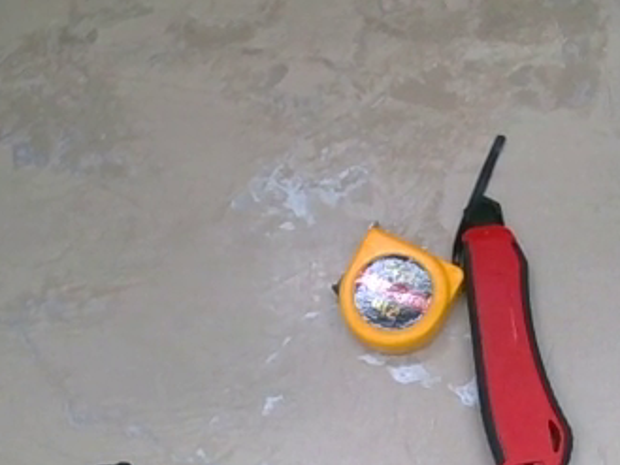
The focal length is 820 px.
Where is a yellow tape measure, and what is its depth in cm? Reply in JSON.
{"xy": [400, 281], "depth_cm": 41.5}
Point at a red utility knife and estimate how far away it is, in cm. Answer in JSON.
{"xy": [528, 430], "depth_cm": 39.3}
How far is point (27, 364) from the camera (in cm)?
44.8
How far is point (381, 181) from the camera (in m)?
0.450
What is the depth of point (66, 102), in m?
0.481
